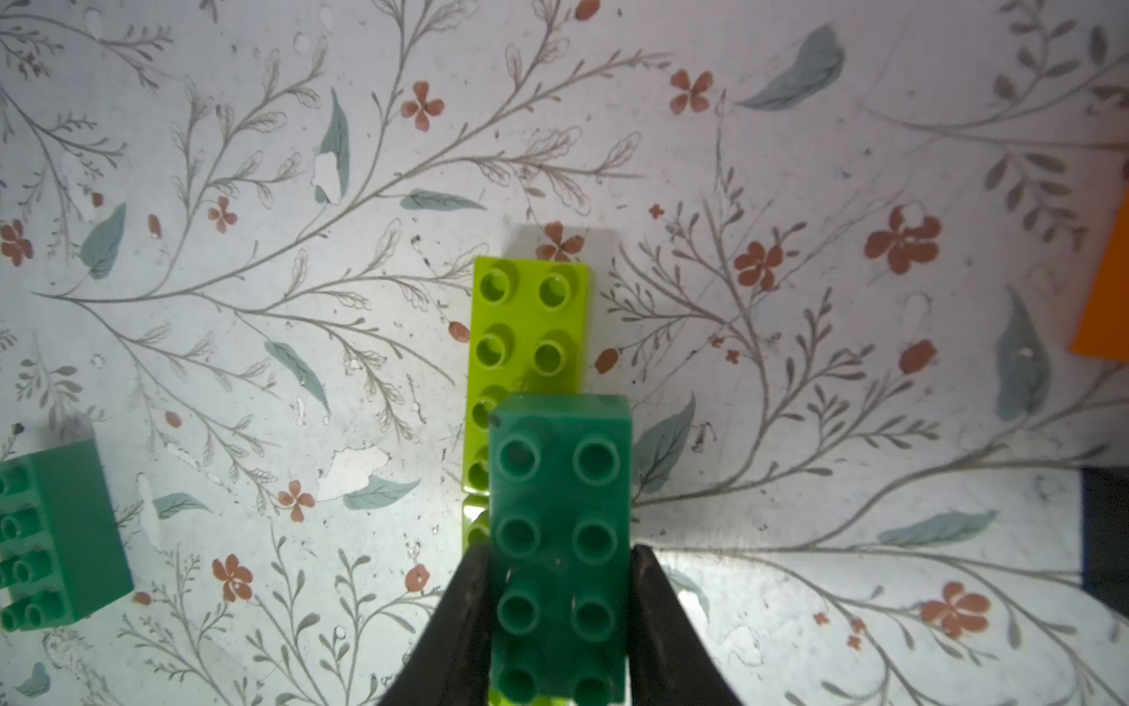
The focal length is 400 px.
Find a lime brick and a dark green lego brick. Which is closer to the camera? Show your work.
Lime brick: at (531, 295), depth ≈ 11.2 cm
Dark green lego brick: at (558, 437), depth ≈ 9.0 cm
Depths: 9.0 < 11.2
Closer: dark green lego brick
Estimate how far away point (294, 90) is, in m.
0.138
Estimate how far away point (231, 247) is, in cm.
14.8
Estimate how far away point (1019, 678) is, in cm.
10.8
